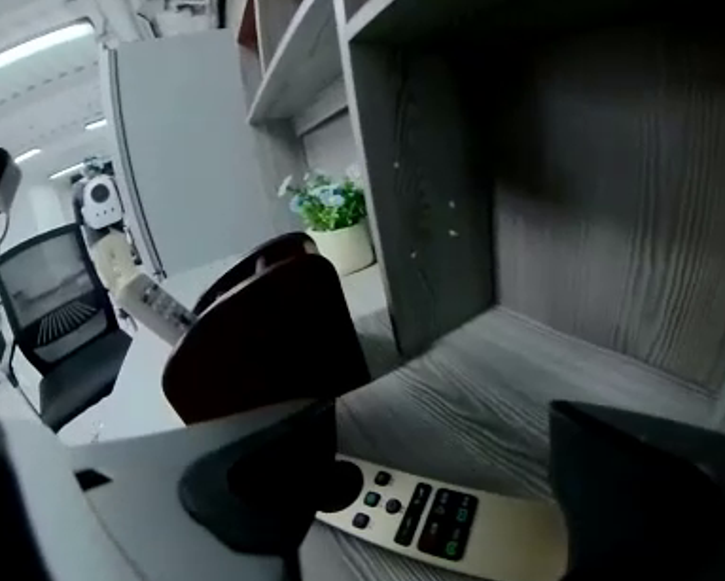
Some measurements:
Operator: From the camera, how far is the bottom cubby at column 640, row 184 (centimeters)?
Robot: about 12.9 centimeters
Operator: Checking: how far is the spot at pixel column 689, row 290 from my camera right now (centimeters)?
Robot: about 11.7 centimeters
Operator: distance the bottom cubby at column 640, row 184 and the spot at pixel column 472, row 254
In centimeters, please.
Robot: about 16.9 centimeters
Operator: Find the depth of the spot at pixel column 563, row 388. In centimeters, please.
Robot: about 18.4 centimeters
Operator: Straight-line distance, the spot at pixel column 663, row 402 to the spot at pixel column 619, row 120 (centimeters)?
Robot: about 21.5 centimeters
